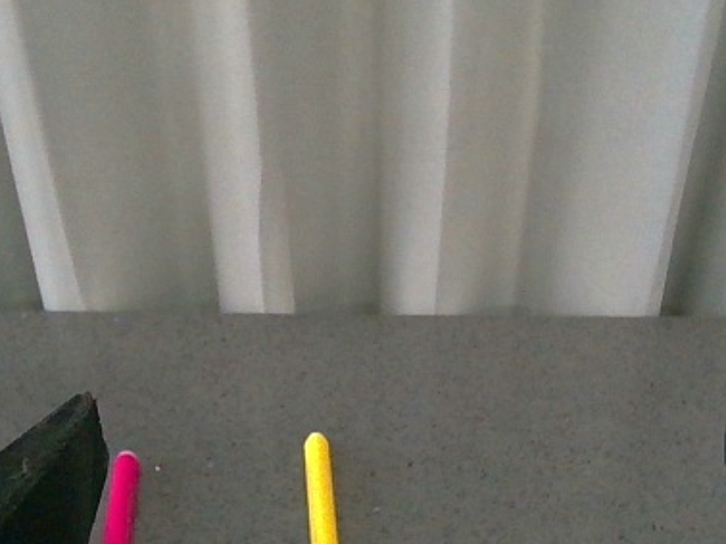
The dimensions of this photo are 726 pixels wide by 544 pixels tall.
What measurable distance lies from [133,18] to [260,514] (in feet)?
1.200

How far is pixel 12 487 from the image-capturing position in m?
0.079

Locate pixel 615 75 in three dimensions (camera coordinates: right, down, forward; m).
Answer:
(0.186, -0.145, 0.564)

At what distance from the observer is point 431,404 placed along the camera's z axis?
1.814ft

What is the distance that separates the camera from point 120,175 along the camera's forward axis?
0.613m

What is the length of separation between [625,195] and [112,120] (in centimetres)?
40.7

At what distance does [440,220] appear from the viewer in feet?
1.991

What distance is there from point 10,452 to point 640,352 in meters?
0.586

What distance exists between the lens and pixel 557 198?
2.082 ft

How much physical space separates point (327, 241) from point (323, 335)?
83 millimetres

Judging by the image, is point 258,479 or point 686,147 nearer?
point 258,479

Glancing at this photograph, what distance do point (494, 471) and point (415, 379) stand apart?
106 mm

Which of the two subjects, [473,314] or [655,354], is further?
[473,314]

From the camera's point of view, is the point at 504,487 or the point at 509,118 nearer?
the point at 504,487

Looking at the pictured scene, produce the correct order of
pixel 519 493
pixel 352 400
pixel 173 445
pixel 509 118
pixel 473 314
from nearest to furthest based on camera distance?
pixel 519 493 < pixel 173 445 < pixel 352 400 < pixel 509 118 < pixel 473 314

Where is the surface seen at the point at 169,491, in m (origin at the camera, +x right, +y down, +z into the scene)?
(-0.120, 0.136, 0.477)

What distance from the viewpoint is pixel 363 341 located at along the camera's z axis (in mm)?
621

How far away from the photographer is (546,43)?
1.877 feet

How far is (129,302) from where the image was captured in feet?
2.216

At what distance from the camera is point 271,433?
1.721 feet

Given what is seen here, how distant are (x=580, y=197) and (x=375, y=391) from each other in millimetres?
232

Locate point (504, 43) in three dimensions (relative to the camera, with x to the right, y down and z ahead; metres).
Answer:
(0.103, -0.168, 0.559)

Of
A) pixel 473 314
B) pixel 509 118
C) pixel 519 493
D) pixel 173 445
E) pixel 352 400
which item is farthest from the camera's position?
pixel 473 314
